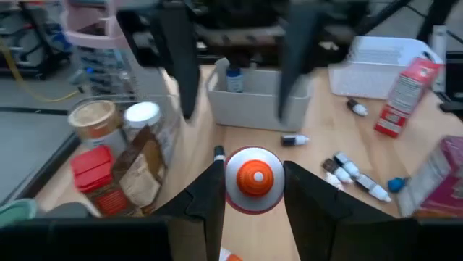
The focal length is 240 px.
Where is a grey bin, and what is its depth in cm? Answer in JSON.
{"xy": [244, 109], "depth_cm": 41.7}
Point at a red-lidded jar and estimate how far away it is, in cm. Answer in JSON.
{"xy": [95, 184], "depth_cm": 26.8}
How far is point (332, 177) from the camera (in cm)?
34.4
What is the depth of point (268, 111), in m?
0.408
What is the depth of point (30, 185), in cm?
35.3
